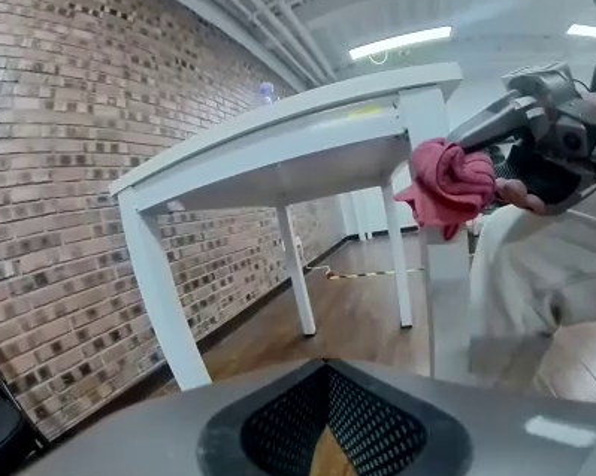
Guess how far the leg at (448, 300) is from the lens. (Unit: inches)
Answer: Approximately 9.3 inches.
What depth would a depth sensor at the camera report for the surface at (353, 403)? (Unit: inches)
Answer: Approximately 3.1 inches.
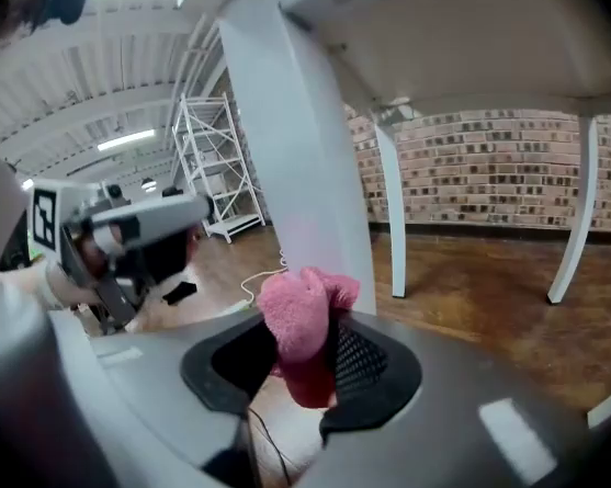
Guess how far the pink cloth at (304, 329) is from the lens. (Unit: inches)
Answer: Approximately 3.3 inches.
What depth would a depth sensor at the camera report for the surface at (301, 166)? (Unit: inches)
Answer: Approximately 3.2 inches.
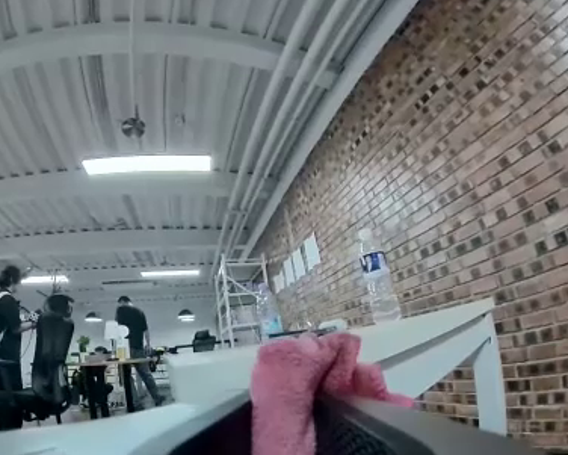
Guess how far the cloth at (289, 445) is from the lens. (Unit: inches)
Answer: Approximately 2.5 inches.
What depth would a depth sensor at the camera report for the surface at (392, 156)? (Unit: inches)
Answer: Approximately 51.6 inches.
